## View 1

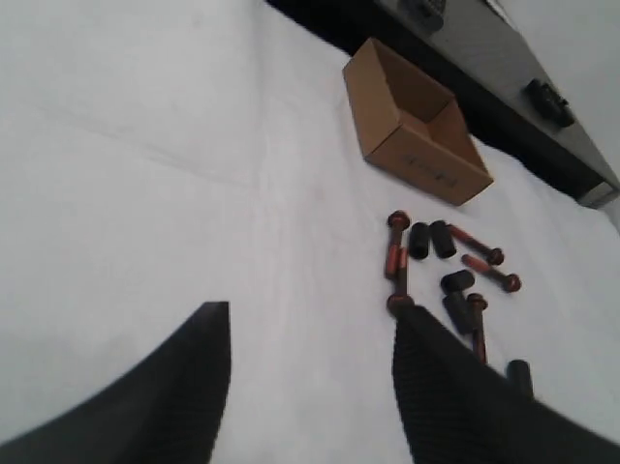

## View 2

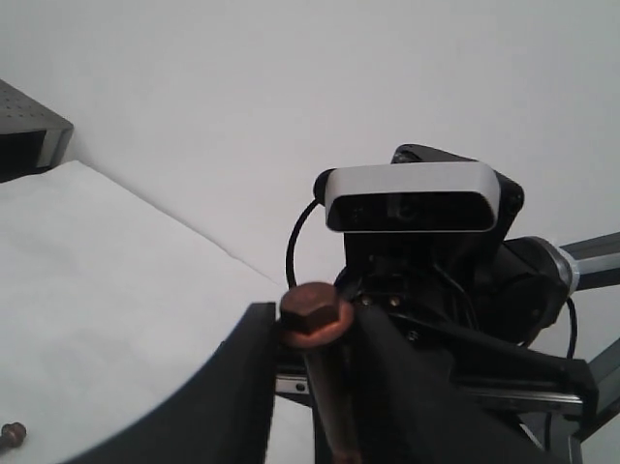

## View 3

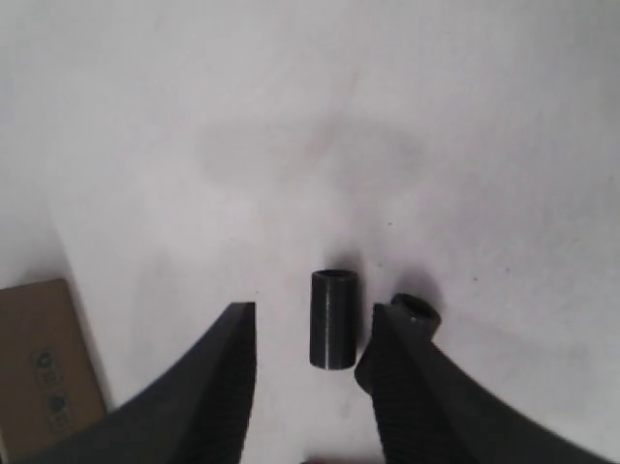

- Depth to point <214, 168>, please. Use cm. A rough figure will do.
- Around 21 centimetres.
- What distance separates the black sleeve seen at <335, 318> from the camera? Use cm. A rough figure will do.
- Around 17 centimetres.
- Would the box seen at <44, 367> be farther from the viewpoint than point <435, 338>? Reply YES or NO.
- YES
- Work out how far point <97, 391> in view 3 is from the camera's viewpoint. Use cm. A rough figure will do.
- Maybe 25 centimetres.
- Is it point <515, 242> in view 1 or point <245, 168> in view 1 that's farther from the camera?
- Point <515, 242> in view 1, it's more distant.
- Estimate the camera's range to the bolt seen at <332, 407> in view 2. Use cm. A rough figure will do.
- Estimated at 11 centimetres.
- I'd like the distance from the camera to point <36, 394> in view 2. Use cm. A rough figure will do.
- I'd estimate 42 centimetres.
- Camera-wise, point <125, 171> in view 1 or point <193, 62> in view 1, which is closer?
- That would be point <125, 171> in view 1.
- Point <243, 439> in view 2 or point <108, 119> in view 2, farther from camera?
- Probably point <108, 119> in view 2.
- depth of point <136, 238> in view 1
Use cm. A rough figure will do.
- Maybe 26 centimetres.
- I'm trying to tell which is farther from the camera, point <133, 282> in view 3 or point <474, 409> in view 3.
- Point <133, 282> in view 3 is deeper.
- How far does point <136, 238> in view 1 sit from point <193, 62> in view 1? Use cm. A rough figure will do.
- Around 19 centimetres, point to point.
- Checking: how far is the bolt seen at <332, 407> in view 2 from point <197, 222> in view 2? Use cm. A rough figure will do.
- Estimated: 74 centimetres.
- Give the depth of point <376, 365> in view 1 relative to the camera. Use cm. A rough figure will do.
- 32 centimetres from the camera.
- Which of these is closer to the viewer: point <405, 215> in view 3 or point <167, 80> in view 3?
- Point <405, 215> in view 3 is closer to the camera.
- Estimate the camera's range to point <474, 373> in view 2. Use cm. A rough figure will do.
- The camera is 20 centimetres from point <474, 373> in view 2.
